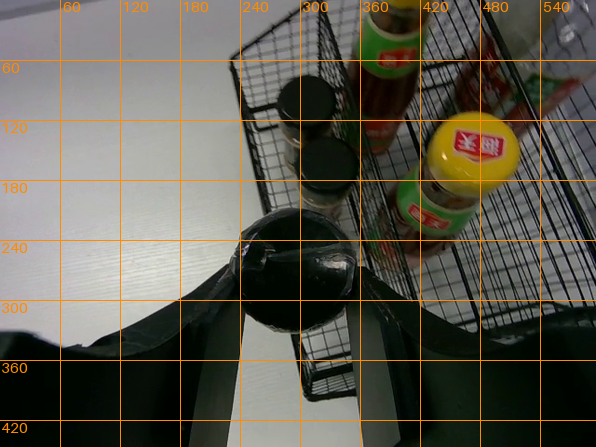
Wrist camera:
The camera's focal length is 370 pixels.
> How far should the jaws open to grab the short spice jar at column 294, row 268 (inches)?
Something like 1.6 inches.
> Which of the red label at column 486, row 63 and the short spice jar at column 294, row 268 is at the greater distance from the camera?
That would be the red label.
